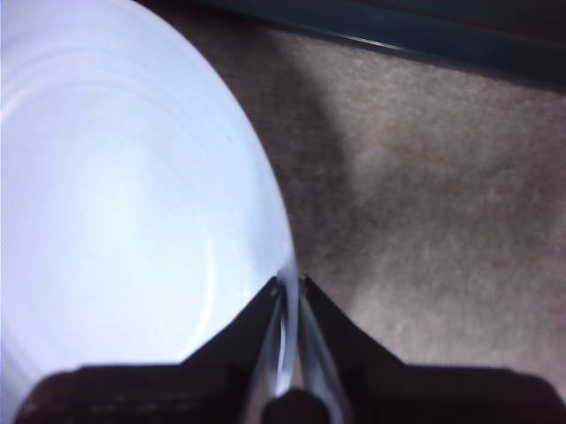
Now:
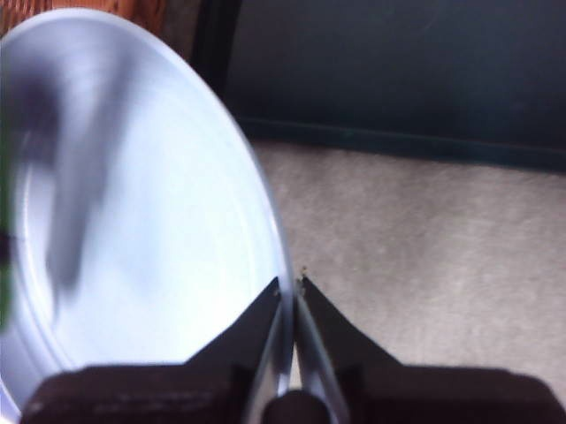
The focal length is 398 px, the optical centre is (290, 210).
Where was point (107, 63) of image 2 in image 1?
out of view
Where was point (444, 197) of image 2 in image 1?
[383, 119]
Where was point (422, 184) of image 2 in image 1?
[351, 92]
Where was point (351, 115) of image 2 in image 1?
out of view
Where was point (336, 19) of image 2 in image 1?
out of view
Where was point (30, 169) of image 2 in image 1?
out of view
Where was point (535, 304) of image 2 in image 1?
[493, 301]
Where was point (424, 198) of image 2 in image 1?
[352, 117]
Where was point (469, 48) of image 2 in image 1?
out of view
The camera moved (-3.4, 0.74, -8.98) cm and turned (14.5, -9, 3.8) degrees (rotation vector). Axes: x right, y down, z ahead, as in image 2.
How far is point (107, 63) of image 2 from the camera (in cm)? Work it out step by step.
Same point in image 1: out of view, so can't triangulate
Estimated depth ~ 14.8 cm
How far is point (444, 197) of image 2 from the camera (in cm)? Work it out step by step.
Same point in image 1: (383, 119)
Lens distortion: small
Without the rotation = (383, 119) rotated by (-14.5, 9, -3.8) degrees = (445, 211)
Disparity in y = 211 - 197 = 14 px
Pixels from centre = 211 - 210 = 1 px
Depth = (focal length * move down - pixels from centre * move ahead) / disparity = (398 * 0.74 - 1 * (-8.98)) / 14 = (294.52 - (-8.98)) / 14 = 303.5 / 14 = 21.7 cm
